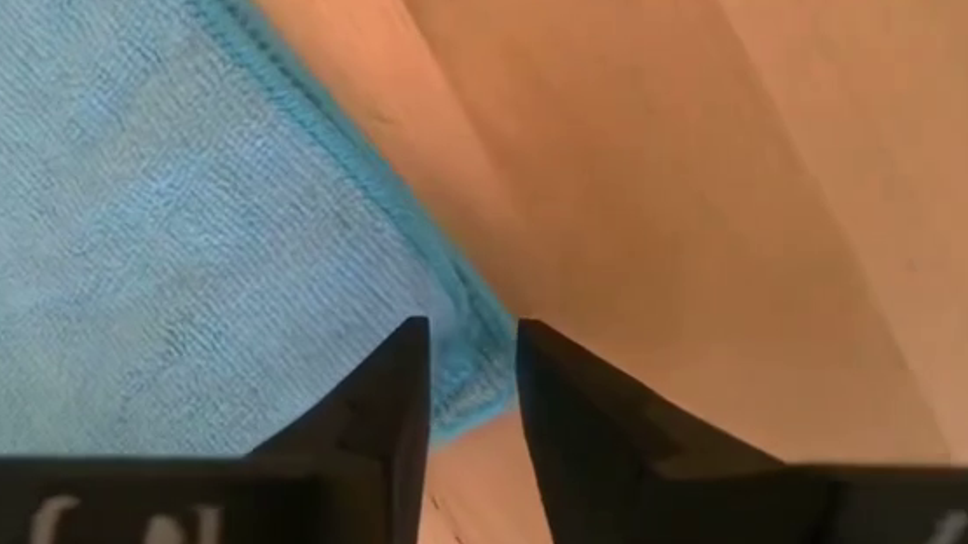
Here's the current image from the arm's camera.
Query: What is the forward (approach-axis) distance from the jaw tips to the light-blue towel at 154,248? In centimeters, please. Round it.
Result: 3
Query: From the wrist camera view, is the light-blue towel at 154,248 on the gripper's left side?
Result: Yes
